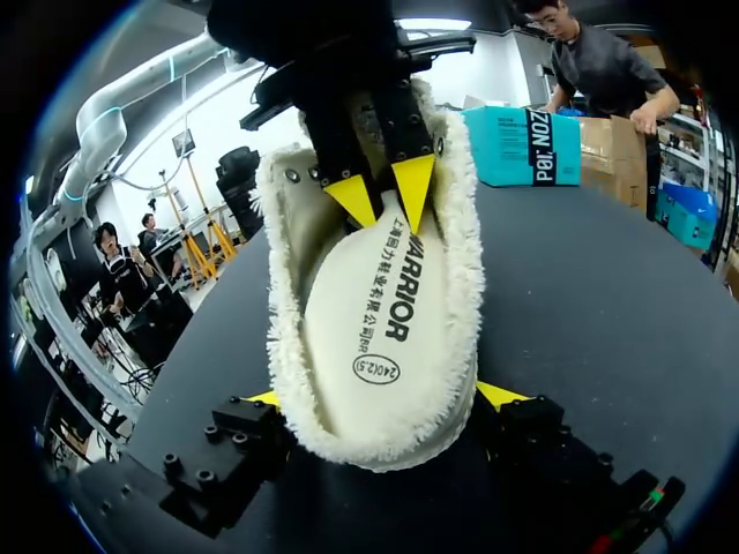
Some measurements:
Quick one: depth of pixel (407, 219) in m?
roughly 0.12 meters
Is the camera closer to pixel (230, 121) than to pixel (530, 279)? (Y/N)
N
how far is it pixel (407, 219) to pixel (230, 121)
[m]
roughly 3.78 meters
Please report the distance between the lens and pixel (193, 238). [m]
roughly 2.33 meters
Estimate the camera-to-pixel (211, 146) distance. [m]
roughly 2.30 meters
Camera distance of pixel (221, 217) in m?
roughly 2.58 meters
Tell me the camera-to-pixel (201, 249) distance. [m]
roughly 2.58 meters
